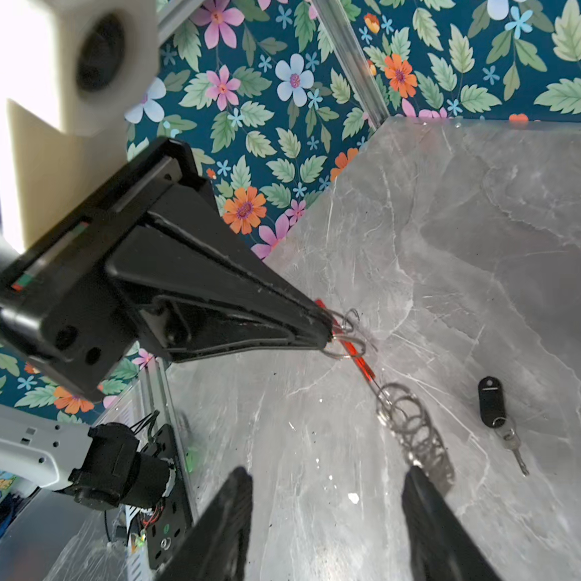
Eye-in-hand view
> How much do the fingers need to go left or right to get in line with the silver key near <506, 433>?
1. 0.171 m right
2. 0.171 m left
1.
> camera to the silver key near <506, 433> distance pls
1. 0.808 m
2. 0.312 m
3. 0.503 m
2.
> Let me know the depth of the black key tag near <489, 387>.
1. 0.526 m
2. 0.221 m
3. 0.341 m
4. 0.812 m
3.
> Is the black key tag near <489, 387> positioned to the left or right of the gripper in this frame?
1. left
2. right
2.
